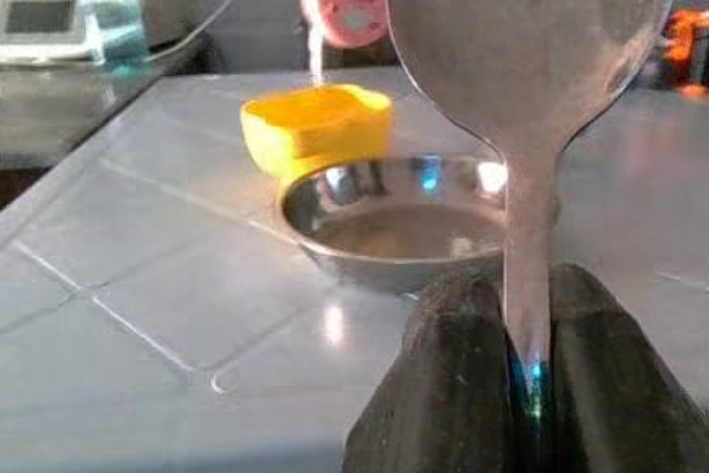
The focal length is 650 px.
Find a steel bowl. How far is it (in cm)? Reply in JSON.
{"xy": [390, 222], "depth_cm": 40.1}
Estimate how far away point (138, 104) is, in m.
0.742
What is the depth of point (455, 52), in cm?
11.3
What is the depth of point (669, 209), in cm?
45.1
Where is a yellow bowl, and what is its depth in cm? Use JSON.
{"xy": [308, 130], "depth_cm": 40.9}
